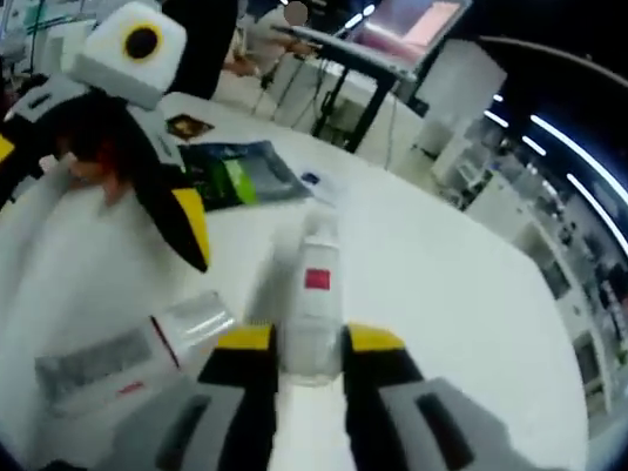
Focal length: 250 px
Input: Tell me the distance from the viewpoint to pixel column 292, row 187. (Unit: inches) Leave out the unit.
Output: 11.0
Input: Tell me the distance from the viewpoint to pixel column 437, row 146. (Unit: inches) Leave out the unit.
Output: 158.7
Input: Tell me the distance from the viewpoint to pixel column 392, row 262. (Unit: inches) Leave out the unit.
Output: 10.8
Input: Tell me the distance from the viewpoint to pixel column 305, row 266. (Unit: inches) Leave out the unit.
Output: 5.8
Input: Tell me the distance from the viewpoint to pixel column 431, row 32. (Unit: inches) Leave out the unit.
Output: 13.2
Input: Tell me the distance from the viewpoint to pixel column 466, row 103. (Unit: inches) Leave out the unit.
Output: 136.4
